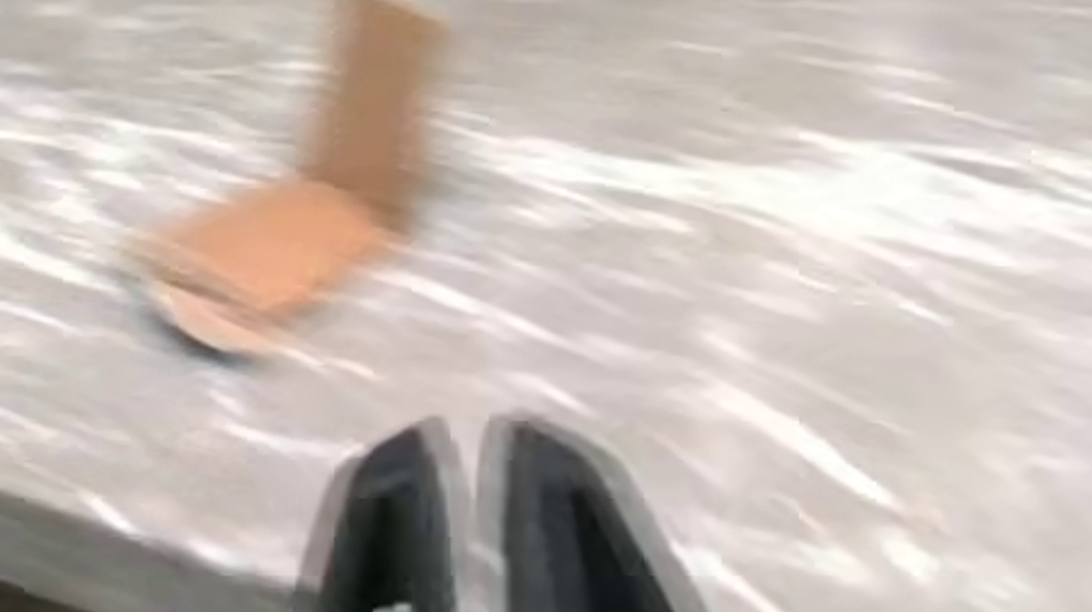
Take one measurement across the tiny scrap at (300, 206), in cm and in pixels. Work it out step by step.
True size ≈ 10.9 cm
Endpoints: (193, 340), (444, 29)
Size in the image = √((444 - 193)² + (340 - 29)²) = 400 px
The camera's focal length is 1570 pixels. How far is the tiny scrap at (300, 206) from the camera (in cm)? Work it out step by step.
Distance from the camera = focal length × true size / size in the image = 1570 × 10.9 / 400 = 42.8 cm
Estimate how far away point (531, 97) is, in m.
0.497
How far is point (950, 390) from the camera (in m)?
0.401
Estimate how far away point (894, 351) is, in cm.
41.2
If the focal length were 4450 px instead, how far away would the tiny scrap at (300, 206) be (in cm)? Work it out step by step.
Distance from the camera = focal length × true size / size in the image = 4450 × 10.9 / 400 = 121.3 cm
